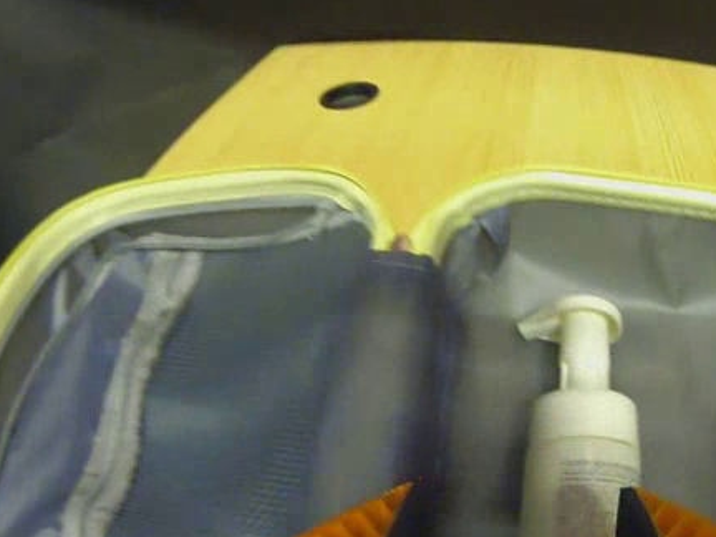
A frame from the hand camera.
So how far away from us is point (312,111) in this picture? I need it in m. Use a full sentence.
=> The distance from the camera to point (312,111) is 0.456 metres.
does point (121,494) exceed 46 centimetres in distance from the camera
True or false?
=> False.
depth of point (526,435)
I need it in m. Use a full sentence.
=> The estimated depth of point (526,435) from the camera is 0.199 metres.
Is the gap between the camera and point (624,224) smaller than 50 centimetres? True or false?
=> True.
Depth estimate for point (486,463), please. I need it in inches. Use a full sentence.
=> Point (486,463) is at a depth of 7.7 inches.
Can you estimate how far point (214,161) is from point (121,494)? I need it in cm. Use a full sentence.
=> The real-world distance between point (121,494) and point (214,161) is approximately 30.4 centimetres.
